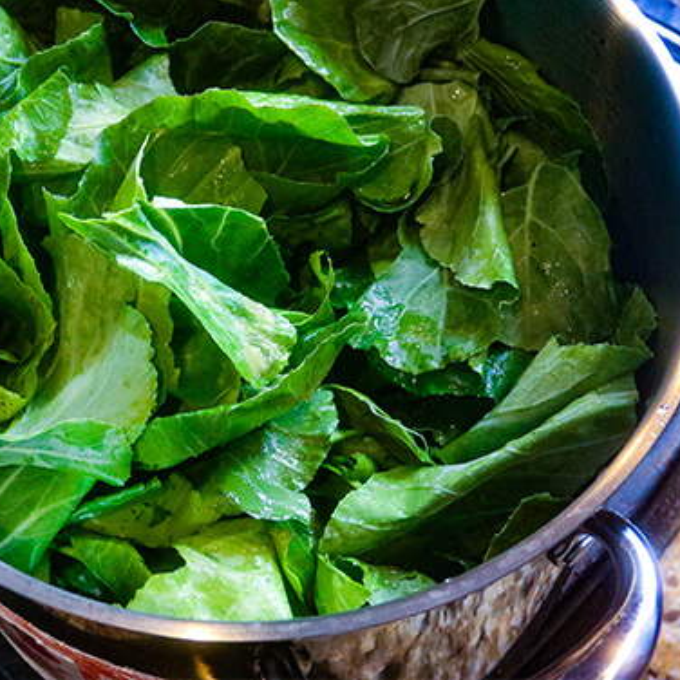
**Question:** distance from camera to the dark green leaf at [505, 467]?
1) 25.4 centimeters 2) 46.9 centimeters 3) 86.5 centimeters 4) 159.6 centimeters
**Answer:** 2

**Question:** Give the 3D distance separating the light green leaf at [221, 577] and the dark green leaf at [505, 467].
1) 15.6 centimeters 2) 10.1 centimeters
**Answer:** 2

